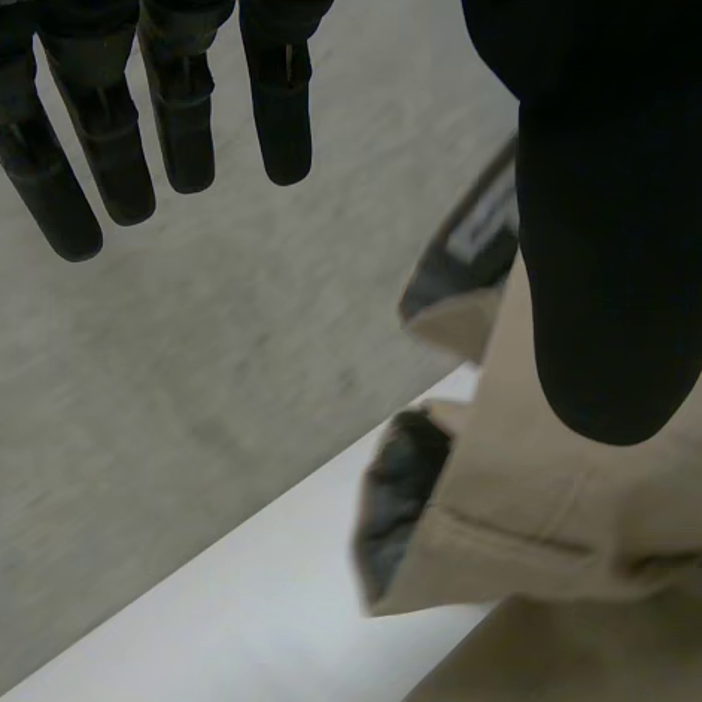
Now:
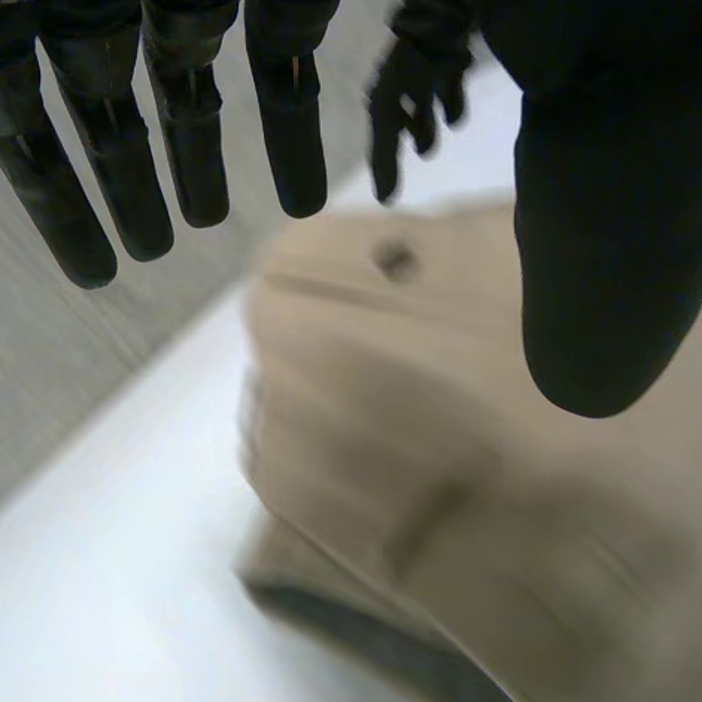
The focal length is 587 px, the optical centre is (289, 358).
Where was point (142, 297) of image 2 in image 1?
[254, 462]
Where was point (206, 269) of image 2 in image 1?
[322, 443]
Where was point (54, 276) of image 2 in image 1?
[174, 428]
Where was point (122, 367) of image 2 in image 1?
[220, 533]
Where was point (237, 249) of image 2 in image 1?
[356, 427]
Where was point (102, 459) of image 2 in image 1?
[193, 649]
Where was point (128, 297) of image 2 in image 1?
[241, 460]
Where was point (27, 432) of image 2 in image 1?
[110, 590]
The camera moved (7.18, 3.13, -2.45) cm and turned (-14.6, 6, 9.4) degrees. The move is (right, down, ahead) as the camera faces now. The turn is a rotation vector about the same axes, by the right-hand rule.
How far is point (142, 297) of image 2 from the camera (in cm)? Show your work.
In image 1: (254, 462)
Lens distortion: small
With the camera's turn undone = (254, 462) rotated by (14.6, -6, -9.4) degrees = (198, 321)
Parallax in x = 198 - 142 = 56 px
Pixels from centre = 198 - 289 = -91 px
Depth = (focal length * move right - pixels from centre * move ahead) / parallax = (587 * 7.18 - (-91) * (-2.45)) / 56 = (4214.66 - 222.95) / 56 = 3991.71 / 56 = 71.3 cm
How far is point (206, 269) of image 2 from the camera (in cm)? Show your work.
In image 1: (322, 443)
Lens distortion: small
With the camera's turn undone = (322, 443) rotated by (14.6, -6, -9.4) degrees = (261, 292)
Parallax in x = 261 - 206 = 55 px
Pixels from centre = 261 - 289 = -28 px
Depth = (focal length * move right - pixels from centre * move ahead) / parallax = (587 * 7.18 - (-28) * (-2.45)) / 55 = (4214.66 - 68.6) / 55 = 4146.06 / 55 = 75.4 cm
